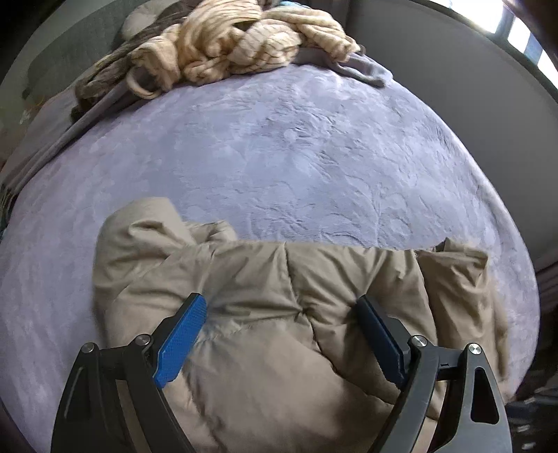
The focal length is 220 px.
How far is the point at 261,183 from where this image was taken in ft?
0.79

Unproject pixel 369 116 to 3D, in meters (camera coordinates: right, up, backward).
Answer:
(0.151, 0.206, -0.306)

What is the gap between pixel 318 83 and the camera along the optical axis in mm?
349

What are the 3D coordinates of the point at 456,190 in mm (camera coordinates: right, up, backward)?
(278, 73, -251)

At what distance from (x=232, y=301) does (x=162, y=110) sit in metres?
0.43

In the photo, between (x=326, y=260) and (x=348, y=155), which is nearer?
(x=326, y=260)

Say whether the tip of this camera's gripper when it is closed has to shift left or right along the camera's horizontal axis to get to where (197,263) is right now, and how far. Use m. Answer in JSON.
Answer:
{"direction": "left", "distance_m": 0.048}

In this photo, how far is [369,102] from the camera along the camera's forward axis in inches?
12.86

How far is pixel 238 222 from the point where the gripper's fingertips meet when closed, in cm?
11.1

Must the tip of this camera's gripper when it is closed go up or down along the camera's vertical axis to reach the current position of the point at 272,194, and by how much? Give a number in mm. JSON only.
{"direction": "up", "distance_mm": 81}

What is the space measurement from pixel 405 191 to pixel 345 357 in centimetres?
23.8

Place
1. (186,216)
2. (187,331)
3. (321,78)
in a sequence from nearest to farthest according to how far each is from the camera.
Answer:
(187,331) → (186,216) → (321,78)

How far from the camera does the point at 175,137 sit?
0.28m

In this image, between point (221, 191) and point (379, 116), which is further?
point (379, 116)

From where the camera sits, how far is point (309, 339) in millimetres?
101

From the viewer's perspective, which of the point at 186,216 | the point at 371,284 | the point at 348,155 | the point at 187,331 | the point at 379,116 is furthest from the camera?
the point at 379,116

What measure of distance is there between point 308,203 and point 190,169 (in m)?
0.16

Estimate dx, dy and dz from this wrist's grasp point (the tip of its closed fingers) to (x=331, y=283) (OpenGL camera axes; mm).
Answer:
(27, 10, 20)

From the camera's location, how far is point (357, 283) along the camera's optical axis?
0.371ft

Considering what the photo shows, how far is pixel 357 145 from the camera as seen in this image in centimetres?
27.6

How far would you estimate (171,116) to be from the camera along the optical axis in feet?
1.03

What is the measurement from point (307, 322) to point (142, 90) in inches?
20.23

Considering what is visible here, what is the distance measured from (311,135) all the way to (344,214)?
0.13 metres

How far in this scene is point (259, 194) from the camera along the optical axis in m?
0.23

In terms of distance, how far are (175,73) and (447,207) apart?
560 millimetres

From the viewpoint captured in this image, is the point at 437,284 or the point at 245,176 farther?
the point at 245,176

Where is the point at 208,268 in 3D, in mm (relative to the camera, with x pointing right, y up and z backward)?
(-42, -18, -118)
